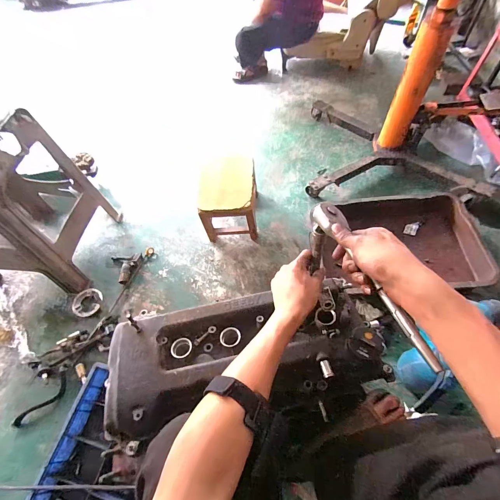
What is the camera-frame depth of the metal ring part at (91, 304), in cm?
119.4
